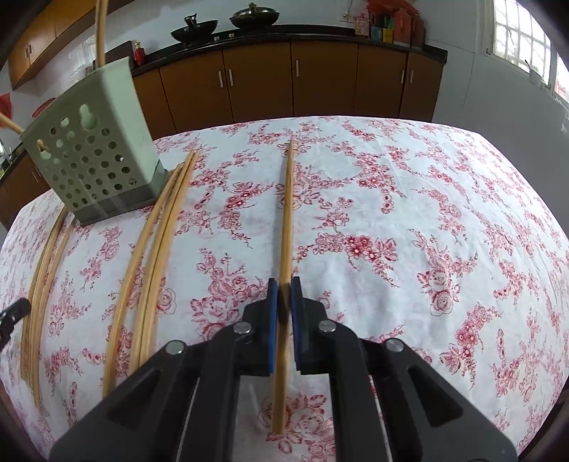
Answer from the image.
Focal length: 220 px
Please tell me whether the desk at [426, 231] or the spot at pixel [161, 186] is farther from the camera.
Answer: Depth comparison of the desk at [426, 231] and the spot at pixel [161, 186]: the farther is the spot at pixel [161, 186].
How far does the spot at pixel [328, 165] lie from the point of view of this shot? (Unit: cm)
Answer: The distance between the lens and the spot at pixel [328, 165] is 20.4cm.
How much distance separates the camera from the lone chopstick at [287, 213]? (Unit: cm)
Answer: Relative to the camera, the lone chopstick at [287, 213] sits at a depth of 16.1cm.
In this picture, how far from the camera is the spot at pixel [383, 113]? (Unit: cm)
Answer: The camera is separated from the spot at pixel [383, 113] by 122.5cm.
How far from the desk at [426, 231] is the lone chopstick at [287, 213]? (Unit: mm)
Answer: Going straight from the lone chopstick at [287, 213] to the desk at [426, 231] covers 113mm.
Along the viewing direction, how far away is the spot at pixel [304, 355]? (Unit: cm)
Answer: The range from the camera to the spot at pixel [304, 355] is 6.6cm.
